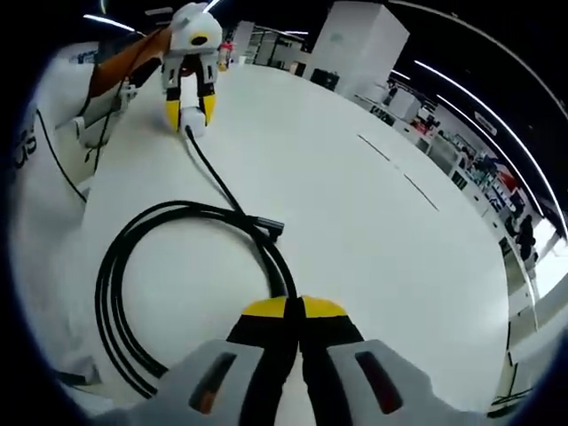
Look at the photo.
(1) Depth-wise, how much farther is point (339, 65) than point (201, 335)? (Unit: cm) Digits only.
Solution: 212.4
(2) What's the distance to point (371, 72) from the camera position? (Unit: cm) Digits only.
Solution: 222.1
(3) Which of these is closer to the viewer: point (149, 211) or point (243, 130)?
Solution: point (149, 211)
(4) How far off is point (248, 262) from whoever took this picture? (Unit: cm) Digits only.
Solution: 14.2
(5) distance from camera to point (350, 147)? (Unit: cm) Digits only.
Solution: 37.9
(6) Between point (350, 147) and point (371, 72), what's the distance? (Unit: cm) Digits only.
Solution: 312.6
